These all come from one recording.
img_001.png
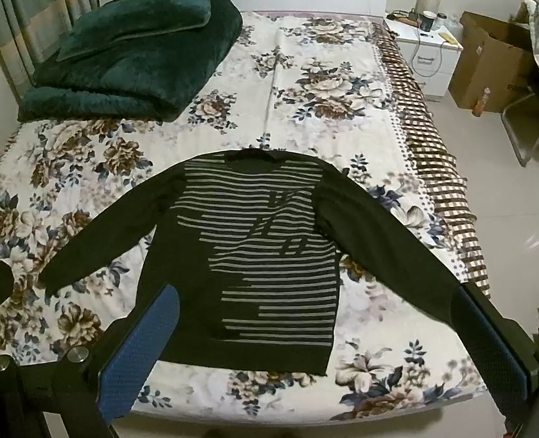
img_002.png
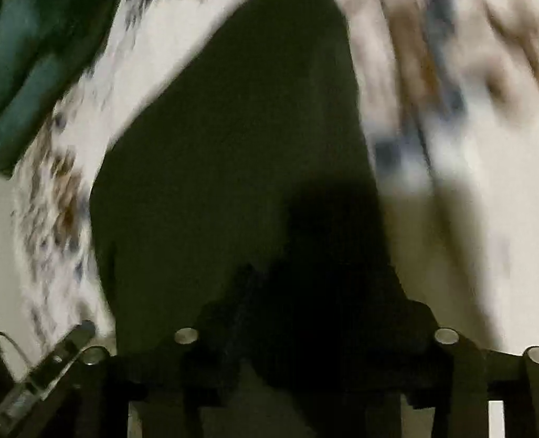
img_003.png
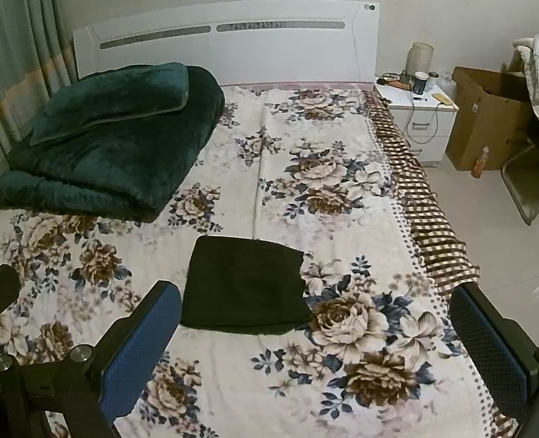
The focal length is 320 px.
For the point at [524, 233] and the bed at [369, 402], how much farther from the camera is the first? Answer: Roughly 0.795 metres.
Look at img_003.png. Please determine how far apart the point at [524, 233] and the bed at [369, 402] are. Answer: Roughly 1.474 metres.
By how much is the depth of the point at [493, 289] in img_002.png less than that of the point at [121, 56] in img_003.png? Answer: 1.523 metres.
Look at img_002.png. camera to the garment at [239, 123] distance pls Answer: Roughly 0.177 metres.
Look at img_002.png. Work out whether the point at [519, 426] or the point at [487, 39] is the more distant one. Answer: The point at [487, 39].
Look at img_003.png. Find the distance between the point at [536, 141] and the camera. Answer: Roughly 1.349 metres.
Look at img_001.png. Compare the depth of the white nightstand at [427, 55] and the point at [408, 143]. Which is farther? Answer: The white nightstand at [427, 55].
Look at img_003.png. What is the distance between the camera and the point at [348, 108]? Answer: Roughly 1.434 metres.
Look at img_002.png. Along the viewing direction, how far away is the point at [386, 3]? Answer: Roughly 0.135 metres.
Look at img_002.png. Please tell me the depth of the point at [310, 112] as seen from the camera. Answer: Roughly 0.153 metres.
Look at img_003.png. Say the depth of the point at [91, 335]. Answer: Roughly 0.746 metres.
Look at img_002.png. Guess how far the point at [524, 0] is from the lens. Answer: Roughly 0.089 metres.
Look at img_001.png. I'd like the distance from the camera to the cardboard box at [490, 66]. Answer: Roughly 1.436 metres.
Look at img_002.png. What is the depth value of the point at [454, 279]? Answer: Roughly 0.123 metres.
